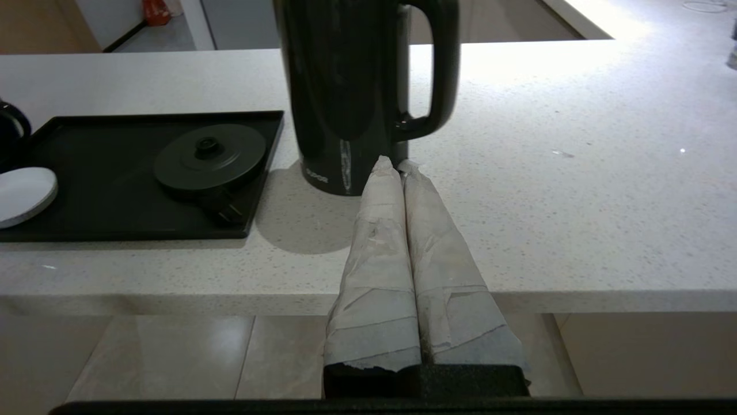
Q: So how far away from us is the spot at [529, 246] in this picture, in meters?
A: roughly 0.370 meters
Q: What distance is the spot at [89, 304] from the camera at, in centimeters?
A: roughly 35.6 centimeters
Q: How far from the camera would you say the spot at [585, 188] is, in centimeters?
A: roughly 42.5 centimeters
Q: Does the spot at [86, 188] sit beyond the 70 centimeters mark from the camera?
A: no
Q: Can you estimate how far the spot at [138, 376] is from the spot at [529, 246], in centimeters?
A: roughly 127.0 centimeters
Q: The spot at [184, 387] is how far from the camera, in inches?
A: roughly 44.4 inches
